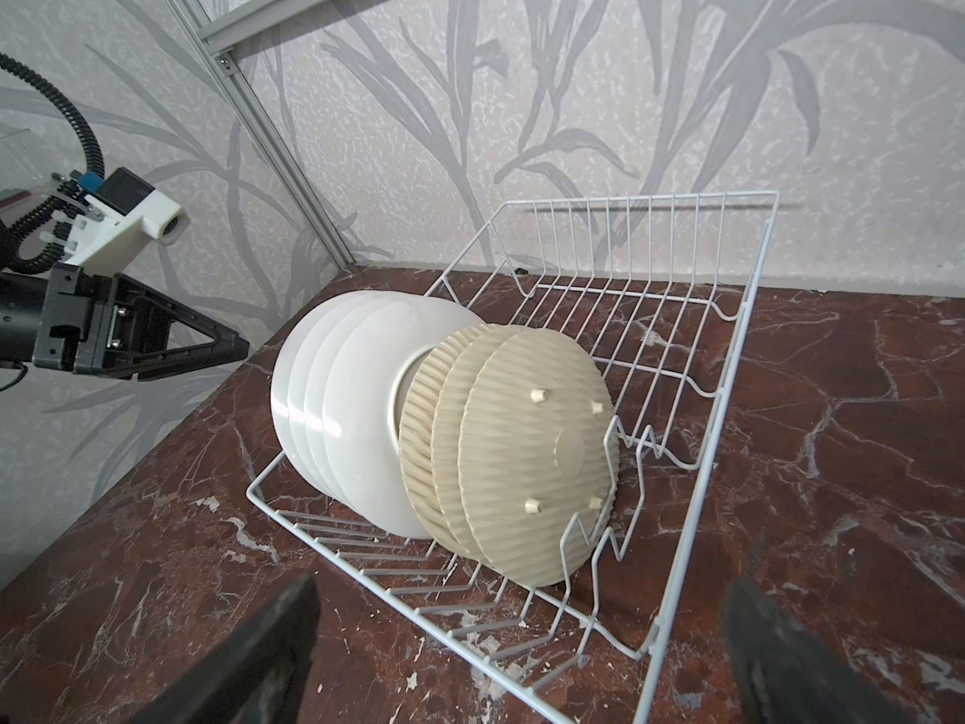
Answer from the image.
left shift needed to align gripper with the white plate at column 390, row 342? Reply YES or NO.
YES

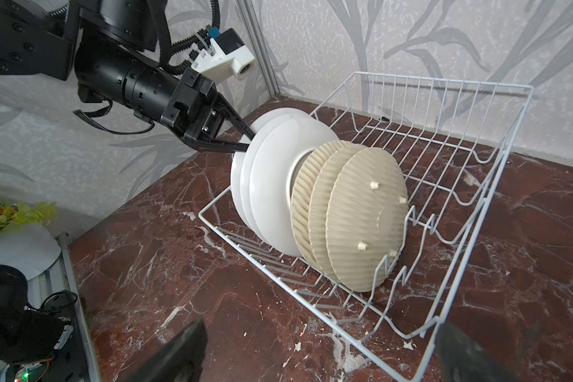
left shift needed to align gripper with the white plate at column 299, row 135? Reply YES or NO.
YES

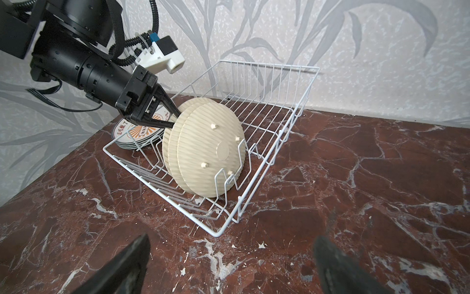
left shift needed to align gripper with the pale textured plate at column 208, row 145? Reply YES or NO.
YES

